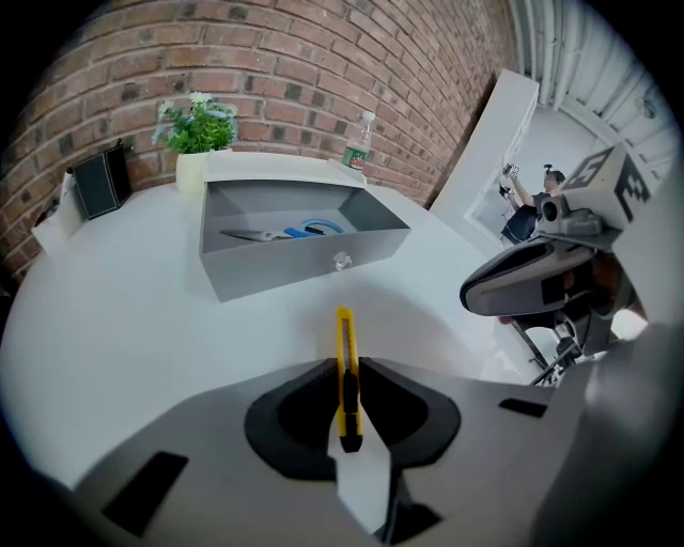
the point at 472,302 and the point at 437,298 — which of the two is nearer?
the point at 472,302

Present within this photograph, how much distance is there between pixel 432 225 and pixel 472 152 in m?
0.881

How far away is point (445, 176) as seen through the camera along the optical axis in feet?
3.250

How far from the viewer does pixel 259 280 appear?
0.126 meters

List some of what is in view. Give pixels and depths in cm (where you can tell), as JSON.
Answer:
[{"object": "white table", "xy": [128, 310]}, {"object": "grey box", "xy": [300, 266], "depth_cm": 14.5}, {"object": "yellow utility knife", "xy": [344, 332], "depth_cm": 12.7}]

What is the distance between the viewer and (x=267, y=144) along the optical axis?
1.086 feet

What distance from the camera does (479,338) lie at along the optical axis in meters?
0.189

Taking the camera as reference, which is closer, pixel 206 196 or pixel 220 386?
pixel 220 386

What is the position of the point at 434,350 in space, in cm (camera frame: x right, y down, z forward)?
(9.8, 8.1, 15.3)

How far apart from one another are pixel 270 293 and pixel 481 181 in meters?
1.297

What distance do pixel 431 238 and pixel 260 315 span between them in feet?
1.370

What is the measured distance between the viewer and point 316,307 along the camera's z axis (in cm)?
15.0

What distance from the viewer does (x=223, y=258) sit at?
0.090 metres

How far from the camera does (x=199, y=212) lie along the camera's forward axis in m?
0.189

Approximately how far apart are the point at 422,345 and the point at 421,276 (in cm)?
12.4

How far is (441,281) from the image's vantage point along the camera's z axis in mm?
257

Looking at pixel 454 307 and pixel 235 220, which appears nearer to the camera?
pixel 235 220

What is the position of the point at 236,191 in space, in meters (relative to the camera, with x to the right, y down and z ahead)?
(-0.136, -0.107, 0.167)
